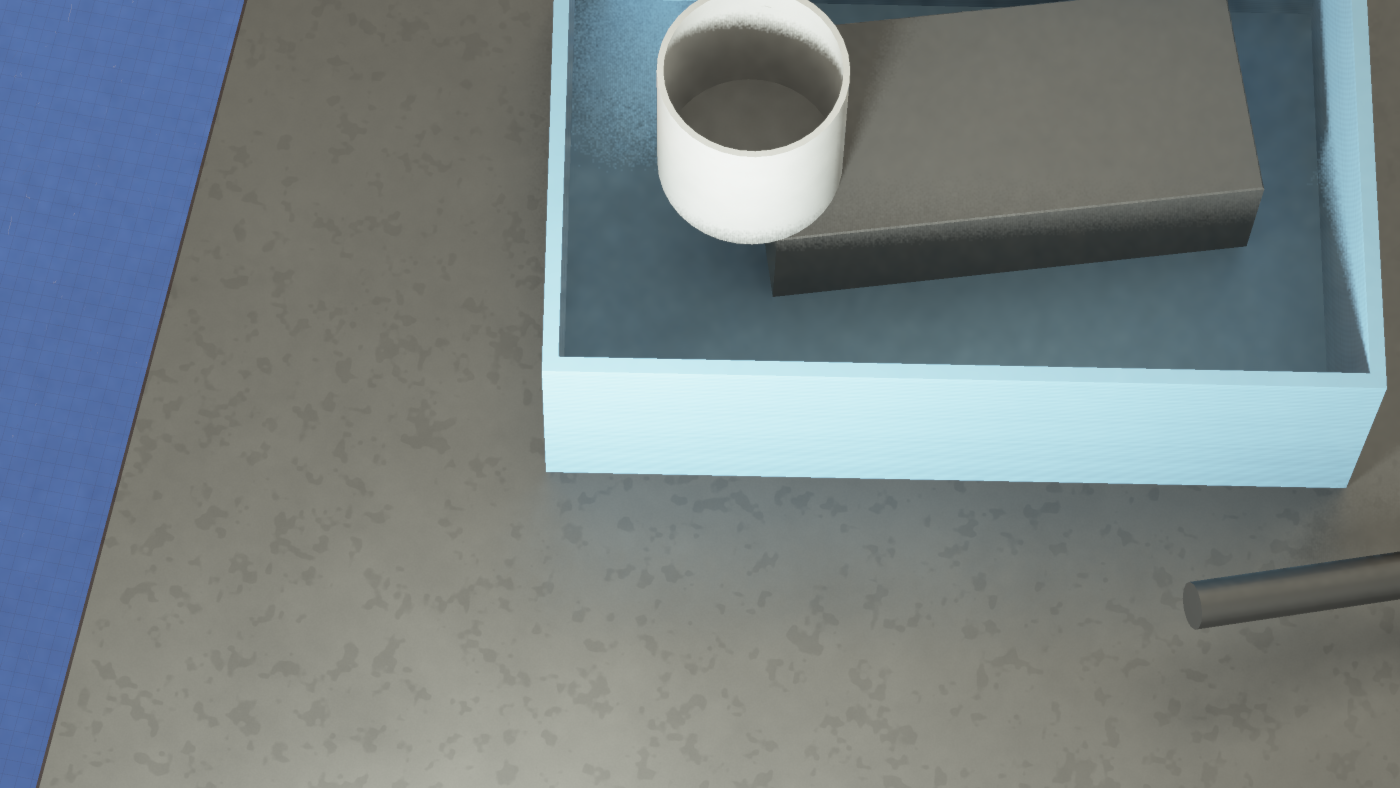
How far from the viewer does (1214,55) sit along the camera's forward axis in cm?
208.3

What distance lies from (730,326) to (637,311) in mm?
45

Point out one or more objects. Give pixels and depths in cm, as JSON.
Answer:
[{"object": "box", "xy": [1032, 144], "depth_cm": 206.2}]

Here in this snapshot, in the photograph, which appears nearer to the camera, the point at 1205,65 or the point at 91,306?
the point at 1205,65

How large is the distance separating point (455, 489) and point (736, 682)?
0.164 metres

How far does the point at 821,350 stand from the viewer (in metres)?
2.089

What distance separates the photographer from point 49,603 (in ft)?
9.916

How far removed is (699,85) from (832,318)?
0.435 ft

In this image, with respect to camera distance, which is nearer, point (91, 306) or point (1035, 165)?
point (1035, 165)

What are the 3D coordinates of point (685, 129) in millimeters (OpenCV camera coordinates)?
(-7, -119, 1960)

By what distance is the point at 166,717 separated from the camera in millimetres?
2014

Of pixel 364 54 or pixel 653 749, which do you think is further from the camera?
pixel 364 54

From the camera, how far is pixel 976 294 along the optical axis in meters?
2.102

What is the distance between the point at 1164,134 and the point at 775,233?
194 mm

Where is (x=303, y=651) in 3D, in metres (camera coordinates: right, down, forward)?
(-0.185, 0.120, 2.028)

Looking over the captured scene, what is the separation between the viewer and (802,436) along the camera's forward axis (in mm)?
2021

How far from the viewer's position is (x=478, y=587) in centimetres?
204.2

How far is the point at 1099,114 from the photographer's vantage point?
206.9 cm
